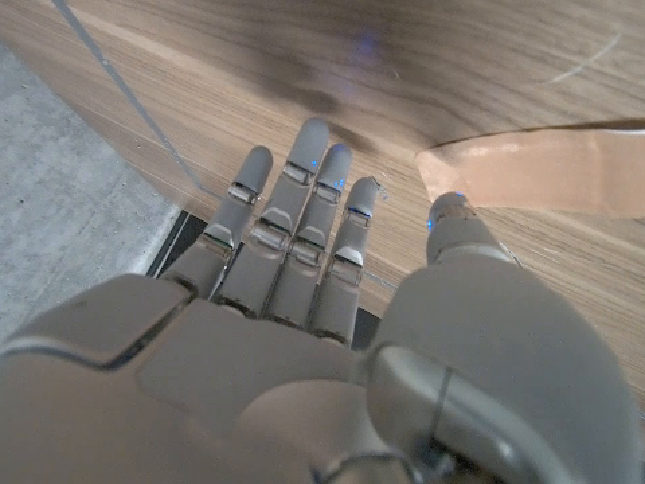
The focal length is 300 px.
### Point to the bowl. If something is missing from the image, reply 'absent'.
absent

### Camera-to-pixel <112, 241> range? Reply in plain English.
I'd say 23.9 inches.

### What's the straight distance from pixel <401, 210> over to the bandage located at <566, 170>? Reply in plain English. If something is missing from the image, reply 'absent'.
It's about 4.2 inches.

